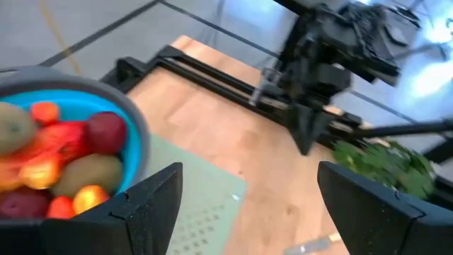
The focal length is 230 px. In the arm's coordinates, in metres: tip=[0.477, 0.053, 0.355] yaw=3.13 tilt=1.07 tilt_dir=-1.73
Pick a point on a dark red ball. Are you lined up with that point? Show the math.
Dark red ball: at (106, 132)
Where the gripper would land if lowered straight down: below the image
Offset right in the image ≈ -0.111 m
Offset up in the image ≈ 0.099 m
Image right, in the arm's axes = (cos(yaw), sin(yaw)) = (cos(3.13), sin(3.13)) = (-1.000, 0.012)
Image up, in the arm's axes = (-sin(yaw), cos(yaw)) = (-0.012, -1.000)
Move = offset right * image right + offset up * image up = -0.111 * (-1.000, 0.012) + 0.099 * (-0.012, -1.000) = (0.110, -0.100) m
New position = tip + move = (0.477, 0.053) + (0.110, -0.100) = (0.587, -0.047) m
Length of the move = sqrt(0.110^2 + (-0.100)^2) = 0.149 m
Lined up (within 0.02 m)? 0.149 >= 0.02, so no
